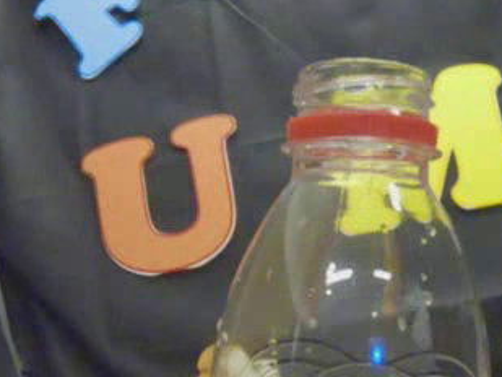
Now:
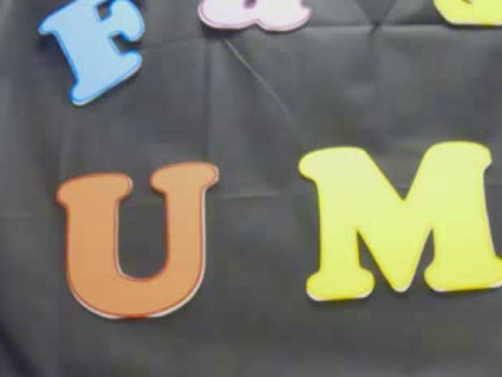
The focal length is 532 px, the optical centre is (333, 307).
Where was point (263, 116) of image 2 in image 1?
[271, 62]
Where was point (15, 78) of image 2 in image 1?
[20, 65]
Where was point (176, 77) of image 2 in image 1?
[178, 38]
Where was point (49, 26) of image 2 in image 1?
[44, 11]
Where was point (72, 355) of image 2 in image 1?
[119, 318]
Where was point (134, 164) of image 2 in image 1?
[151, 126]
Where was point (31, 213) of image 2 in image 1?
[59, 188]
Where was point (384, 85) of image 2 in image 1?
[384, 19]
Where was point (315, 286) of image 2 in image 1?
[345, 223]
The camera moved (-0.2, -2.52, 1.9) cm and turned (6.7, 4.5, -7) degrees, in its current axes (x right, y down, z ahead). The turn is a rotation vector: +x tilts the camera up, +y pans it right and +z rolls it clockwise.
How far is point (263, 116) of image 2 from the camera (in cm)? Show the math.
In image 1: (271, 62)
Lens distortion: too large to triangulate
Estimated depth ≈ 91.8 cm
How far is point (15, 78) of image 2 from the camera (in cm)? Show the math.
In image 1: (20, 65)
Lens distortion: too large to triangulate
Estimated depth ≈ 92.0 cm
